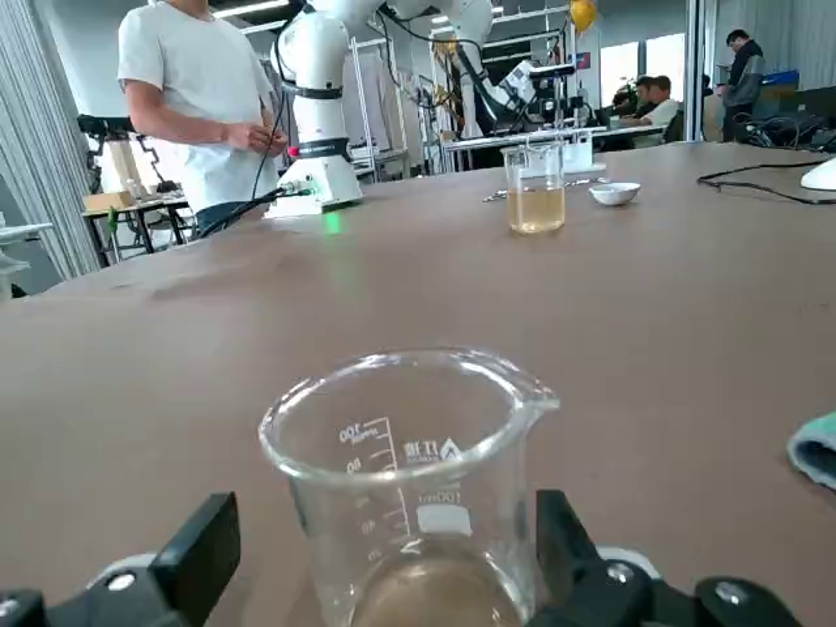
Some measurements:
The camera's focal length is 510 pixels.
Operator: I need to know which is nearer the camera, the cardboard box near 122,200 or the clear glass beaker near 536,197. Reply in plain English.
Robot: It's the clear glass beaker.
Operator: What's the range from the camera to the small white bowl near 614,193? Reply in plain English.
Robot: I'd estimate 69.2 cm.
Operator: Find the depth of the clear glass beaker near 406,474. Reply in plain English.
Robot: The clear glass beaker near 406,474 sits about 10.2 cm away.
